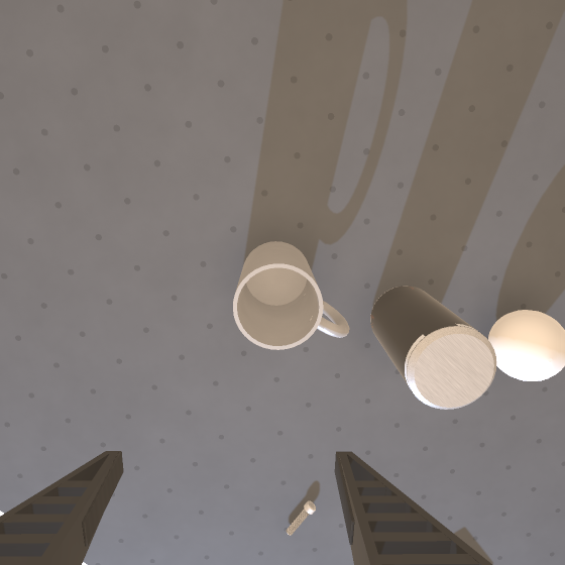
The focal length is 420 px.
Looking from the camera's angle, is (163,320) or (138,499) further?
(138,499)

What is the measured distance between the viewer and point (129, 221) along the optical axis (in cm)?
38.6

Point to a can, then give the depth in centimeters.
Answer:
[433,348], 29.4 centimeters

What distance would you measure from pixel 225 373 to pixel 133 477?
0.16 meters

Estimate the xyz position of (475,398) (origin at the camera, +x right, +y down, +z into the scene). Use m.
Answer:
(0.142, 0.085, 0.305)

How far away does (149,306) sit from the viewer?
1.335 ft

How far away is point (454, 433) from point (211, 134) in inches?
15.61

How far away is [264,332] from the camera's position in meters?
0.33

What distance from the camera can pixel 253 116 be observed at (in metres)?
0.37

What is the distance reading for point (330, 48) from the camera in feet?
1.17

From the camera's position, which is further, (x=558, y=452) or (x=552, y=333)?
(x=558, y=452)

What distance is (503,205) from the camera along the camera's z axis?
392 mm

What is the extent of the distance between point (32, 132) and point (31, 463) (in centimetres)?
34.0

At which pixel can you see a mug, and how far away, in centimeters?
(281,300), 40.5 centimeters

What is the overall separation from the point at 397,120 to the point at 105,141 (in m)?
0.26

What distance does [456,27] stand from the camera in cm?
35.4

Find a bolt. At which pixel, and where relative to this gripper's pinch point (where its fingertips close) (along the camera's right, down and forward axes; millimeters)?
[302, 517], offset (36, 212, 349)

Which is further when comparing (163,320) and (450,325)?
(163,320)

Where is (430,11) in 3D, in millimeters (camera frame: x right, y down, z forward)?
(125, -229, 350)

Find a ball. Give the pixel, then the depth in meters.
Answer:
(529,345), 0.363 meters

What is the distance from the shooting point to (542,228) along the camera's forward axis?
399 millimetres
